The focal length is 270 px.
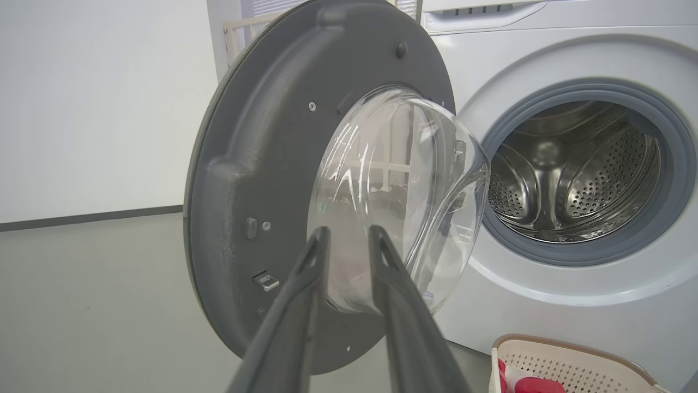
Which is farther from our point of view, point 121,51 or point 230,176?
point 121,51

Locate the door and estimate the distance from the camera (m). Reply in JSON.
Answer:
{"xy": [262, 164], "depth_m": 0.167}

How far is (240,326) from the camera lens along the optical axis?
17.9cm

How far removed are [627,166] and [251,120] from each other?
90.2 centimetres

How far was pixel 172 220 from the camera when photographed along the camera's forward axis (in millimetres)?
1323

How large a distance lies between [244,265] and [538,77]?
54.5 cm

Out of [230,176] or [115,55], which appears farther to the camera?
[115,55]

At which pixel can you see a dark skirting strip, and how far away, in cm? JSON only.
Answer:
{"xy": [87, 219], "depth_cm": 134.2}

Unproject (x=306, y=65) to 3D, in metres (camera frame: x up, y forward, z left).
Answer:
(0.096, 0.175, 0.029)

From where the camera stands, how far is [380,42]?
22.1cm

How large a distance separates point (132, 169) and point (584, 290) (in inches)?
72.05

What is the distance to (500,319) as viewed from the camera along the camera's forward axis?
622 millimetres

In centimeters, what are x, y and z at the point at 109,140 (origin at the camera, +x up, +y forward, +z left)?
(34.8, 127.4, 119.4)

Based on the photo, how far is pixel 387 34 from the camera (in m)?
0.225

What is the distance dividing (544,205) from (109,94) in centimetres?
184.7

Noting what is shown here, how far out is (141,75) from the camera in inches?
47.48

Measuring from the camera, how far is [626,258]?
45.9 centimetres

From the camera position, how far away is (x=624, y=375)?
48.6 centimetres

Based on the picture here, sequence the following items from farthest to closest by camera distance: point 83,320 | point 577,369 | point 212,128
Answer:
point 83,320 > point 577,369 > point 212,128
